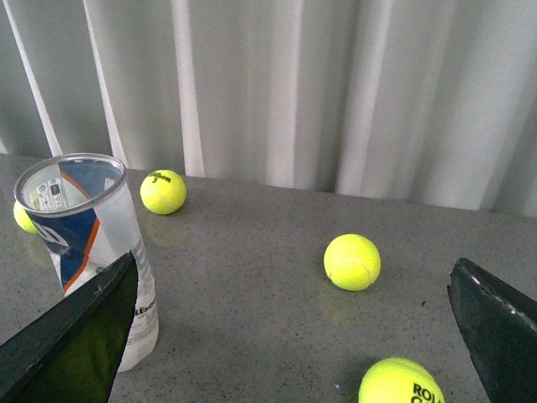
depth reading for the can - 27.7 centimeters.
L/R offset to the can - Left 12.7 centimeters.
